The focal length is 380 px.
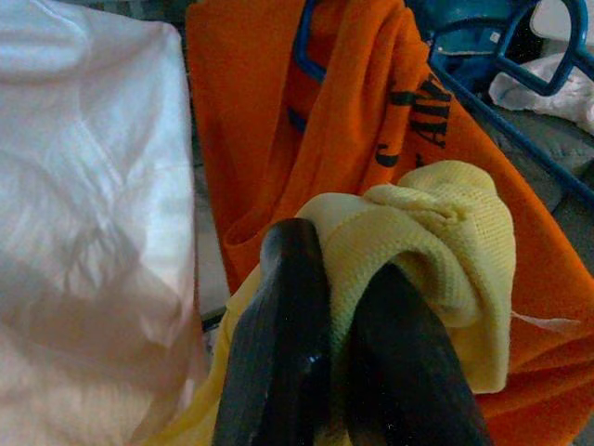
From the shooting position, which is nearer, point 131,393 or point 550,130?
point 131,393

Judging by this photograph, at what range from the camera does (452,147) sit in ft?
0.615

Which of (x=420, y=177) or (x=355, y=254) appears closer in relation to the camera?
(x=355, y=254)

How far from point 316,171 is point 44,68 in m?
0.142

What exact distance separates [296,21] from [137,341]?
21.0 cm

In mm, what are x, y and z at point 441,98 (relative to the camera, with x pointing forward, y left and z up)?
(184, -71, 61)

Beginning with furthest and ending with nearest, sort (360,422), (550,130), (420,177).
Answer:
1. (550,130)
2. (420,177)
3. (360,422)

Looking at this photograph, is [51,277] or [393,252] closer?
[393,252]

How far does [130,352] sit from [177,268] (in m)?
0.065

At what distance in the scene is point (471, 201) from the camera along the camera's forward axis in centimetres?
7.7

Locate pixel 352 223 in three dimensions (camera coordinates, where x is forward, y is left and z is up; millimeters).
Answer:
(74, -11, 0)

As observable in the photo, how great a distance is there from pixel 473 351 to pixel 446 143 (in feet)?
0.434

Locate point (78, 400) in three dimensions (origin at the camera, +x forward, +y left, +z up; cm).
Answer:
(17.4, 10.3, -8.4)

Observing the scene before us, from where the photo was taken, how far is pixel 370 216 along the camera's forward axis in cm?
7.3

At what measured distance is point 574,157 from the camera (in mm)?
542

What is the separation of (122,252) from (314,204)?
0.157 m

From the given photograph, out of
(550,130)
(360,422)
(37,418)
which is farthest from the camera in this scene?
(550,130)

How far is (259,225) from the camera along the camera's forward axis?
29.3 cm

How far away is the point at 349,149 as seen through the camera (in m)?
0.199

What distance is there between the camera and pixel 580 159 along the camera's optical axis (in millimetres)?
538

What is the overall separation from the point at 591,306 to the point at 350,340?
5.95 inches

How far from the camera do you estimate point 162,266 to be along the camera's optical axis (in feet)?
0.809

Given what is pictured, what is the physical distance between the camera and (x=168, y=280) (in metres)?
0.250
